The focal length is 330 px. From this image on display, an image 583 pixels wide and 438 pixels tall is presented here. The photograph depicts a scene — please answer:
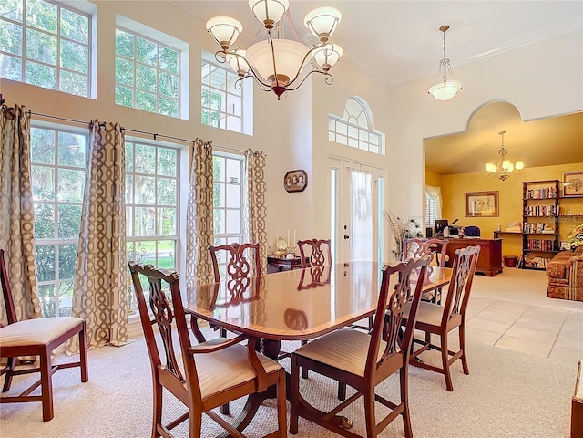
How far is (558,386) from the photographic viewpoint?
2.34 meters

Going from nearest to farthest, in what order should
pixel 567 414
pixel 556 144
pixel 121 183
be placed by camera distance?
pixel 567 414
pixel 121 183
pixel 556 144

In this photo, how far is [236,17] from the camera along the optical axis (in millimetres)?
3926

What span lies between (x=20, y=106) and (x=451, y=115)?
5518 mm

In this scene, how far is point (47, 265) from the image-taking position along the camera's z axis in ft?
9.82

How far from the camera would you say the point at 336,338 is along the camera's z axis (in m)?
1.96

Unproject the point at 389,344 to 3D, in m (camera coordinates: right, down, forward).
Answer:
(0.50, 0.64, 1.67)

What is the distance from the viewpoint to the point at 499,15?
4.01 meters

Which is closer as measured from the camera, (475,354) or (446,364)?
(446,364)

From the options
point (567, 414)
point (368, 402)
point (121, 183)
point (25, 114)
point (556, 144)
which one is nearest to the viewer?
point (368, 402)

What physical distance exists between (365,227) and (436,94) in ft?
7.29

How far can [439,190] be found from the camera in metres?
9.49

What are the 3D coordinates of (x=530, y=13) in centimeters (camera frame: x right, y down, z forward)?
(290, -249, 396)

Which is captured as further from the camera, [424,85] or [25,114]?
[424,85]

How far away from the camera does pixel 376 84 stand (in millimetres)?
5715

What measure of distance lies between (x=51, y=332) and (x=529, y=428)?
2927 millimetres

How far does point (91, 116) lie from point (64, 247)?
1.26 m

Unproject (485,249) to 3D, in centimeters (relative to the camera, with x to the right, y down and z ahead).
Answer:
(408, 64, 688)

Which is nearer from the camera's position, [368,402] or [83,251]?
[368,402]

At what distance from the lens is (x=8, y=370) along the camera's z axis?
2.26m

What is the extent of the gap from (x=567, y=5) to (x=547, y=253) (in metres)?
6.19

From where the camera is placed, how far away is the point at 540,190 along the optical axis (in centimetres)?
805

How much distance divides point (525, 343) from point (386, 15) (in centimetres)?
393
